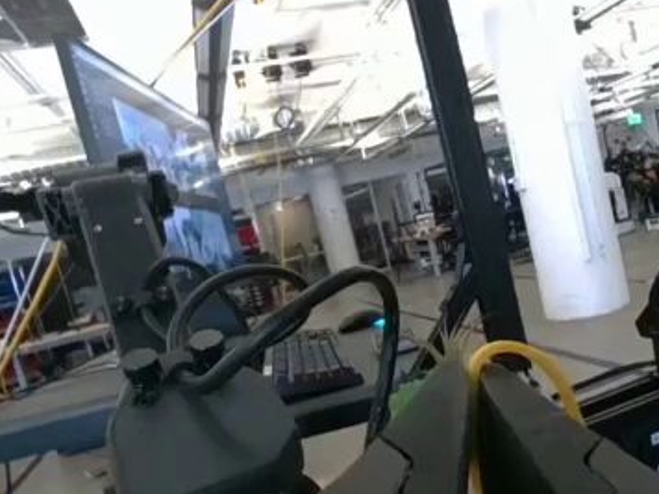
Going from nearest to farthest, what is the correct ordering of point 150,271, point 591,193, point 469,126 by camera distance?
point 150,271 → point 469,126 → point 591,193

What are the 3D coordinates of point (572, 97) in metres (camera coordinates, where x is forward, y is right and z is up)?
(3.777, 1.584, 0.980)

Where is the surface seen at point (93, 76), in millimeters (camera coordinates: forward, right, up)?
(1050, -375, 273)

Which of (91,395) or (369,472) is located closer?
(369,472)

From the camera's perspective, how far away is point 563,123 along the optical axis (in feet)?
12.29

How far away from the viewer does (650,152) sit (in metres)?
5.04

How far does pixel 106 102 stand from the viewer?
1077 mm

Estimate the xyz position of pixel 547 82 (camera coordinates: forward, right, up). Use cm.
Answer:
(372.2, 138.5, 105.1)

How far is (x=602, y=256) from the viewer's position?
3.79 m

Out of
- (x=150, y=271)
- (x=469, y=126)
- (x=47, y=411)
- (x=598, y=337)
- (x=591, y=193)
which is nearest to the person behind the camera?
(x=150, y=271)

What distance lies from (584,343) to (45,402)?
10.043ft

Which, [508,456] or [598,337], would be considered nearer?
[508,456]

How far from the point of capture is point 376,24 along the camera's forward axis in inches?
196.95

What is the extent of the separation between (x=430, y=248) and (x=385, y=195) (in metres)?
0.67

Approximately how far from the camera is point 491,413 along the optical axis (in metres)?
0.08

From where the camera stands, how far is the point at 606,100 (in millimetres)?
5181

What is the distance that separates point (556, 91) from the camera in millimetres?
3727

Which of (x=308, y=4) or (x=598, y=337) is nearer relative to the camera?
(x=598, y=337)

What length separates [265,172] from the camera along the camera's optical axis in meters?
5.19

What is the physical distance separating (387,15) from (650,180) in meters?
2.67

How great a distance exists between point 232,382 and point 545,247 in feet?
13.09

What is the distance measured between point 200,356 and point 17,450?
31.73 inches

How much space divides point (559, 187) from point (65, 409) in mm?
3498
